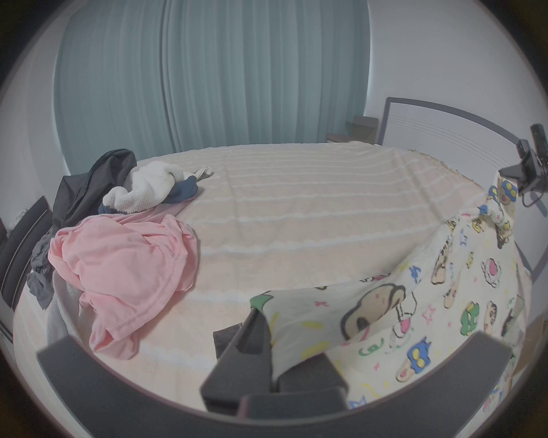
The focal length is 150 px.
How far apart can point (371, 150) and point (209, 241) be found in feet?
2.85

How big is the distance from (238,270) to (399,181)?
2.014ft

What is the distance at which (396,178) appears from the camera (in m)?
0.46

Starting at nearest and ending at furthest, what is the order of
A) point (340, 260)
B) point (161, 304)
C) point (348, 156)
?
point (161, 304) < point (340, 260) < point (348, 156)

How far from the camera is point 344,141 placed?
1150 millimetres

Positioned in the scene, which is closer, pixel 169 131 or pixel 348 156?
pixel 348 156

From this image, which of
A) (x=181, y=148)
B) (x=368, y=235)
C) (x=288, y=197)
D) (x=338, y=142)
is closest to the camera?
(x=368, y=235)

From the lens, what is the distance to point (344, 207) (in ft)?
1.06

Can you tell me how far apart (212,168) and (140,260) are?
47.0 centimetres

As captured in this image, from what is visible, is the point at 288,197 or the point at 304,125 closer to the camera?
the point at 288,197

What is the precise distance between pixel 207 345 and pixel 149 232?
0.569 feet

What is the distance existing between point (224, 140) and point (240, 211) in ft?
3.48

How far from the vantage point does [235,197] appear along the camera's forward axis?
0.35 meters

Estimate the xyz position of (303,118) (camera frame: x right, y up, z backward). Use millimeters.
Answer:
(261, 861, -1106)

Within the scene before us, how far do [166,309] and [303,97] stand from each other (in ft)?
4.75

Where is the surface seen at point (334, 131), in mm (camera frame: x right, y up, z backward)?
(617, 888, -1290)

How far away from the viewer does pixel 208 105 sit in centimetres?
90.1

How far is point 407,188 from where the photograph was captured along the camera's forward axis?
40.0 centimetres

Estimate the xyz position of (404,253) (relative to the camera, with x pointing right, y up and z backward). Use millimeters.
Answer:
(233, -62, -206)

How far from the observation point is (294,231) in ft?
0.86

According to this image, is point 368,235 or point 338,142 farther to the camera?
point 338,142

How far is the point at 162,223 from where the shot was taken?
205 mm

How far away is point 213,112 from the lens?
37.17 inches
